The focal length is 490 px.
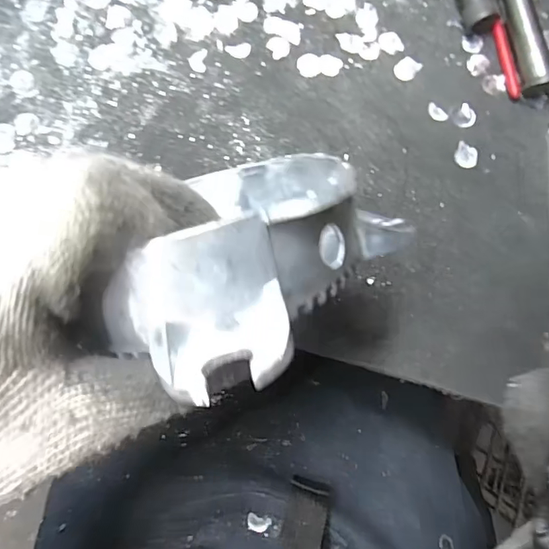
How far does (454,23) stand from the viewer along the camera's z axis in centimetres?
33.0

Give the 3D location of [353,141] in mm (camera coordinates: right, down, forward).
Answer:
(55, -92, 327)

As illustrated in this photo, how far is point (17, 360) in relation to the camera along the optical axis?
0.14 metres

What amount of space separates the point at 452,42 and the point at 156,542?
39.7 centimetres

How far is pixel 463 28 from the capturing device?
32.9cm

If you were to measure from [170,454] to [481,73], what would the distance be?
345 millimetres

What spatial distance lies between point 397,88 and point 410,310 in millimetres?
155

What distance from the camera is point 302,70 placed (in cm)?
33.2

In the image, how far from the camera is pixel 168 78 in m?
0.34

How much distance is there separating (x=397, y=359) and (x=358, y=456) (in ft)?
0.35

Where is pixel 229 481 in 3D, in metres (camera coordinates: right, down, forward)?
(-0.028, 0.130, 0.327)

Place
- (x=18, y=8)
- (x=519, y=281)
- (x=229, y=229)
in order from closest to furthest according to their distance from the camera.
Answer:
1. (x=229, y=229)
2. (x=519, y=281)
3. (x=18, y=8)

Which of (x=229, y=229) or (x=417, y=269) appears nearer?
(x=229, y=229)

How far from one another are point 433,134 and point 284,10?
0.14 metres

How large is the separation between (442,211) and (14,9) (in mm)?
338

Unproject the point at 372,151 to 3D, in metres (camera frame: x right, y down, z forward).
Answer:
(0.068, -0.085, 0.327)

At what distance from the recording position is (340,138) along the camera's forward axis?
12.90 inches

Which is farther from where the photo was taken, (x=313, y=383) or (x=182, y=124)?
(x=313, y=383)

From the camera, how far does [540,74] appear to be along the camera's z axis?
1.006 feet

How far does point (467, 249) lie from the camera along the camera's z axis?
31.8cm

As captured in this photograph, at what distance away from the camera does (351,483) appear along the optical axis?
362mm

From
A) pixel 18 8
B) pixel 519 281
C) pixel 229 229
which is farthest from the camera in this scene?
pixel 18 8
